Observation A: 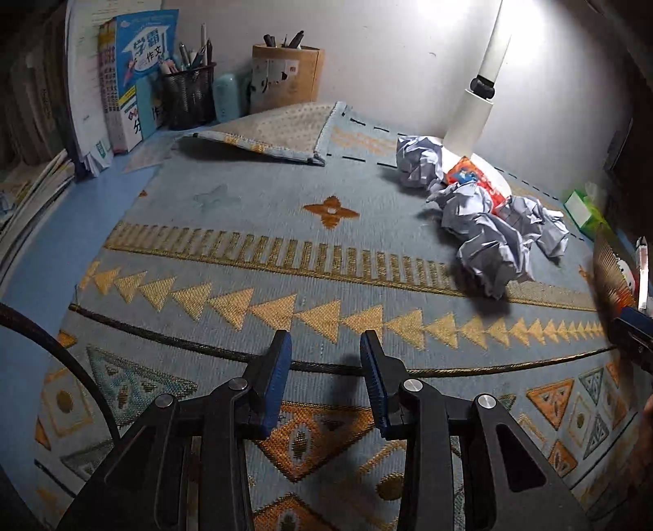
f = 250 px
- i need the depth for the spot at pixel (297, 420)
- 10.5 centimetres.
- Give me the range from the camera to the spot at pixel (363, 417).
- Maybe 10.9 centimetres.
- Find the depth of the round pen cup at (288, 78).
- The round pen cup at (288, 78) sits about 22.6 centimetres away.
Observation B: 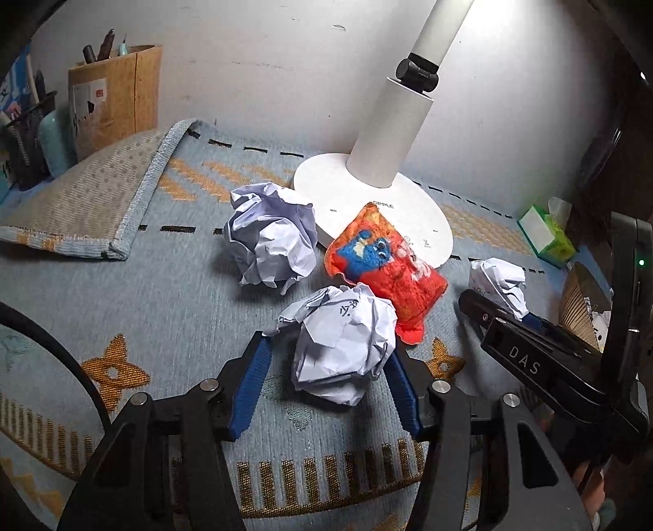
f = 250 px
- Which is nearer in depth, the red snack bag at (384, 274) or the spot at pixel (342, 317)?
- Should be the spot at pixel (342, 317).
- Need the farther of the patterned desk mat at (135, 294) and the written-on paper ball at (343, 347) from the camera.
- The patterned desk mat is deeper.
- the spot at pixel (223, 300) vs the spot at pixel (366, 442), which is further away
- The spot at pixel (223, 300), I'd say.
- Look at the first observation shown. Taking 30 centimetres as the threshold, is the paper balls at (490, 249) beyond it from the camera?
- No.
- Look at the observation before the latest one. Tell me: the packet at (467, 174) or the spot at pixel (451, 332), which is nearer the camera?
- The spot at pixel (451, 332), I think.
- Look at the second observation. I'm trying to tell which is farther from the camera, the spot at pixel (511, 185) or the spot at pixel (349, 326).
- The spot at pixel (511, 185) is the more distant one.
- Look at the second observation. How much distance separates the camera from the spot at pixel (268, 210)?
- Its depth is about 11.8 centimetres.
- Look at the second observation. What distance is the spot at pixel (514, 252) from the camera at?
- The camera is 28.8 centimetres from the spot at pixel (514, 252).
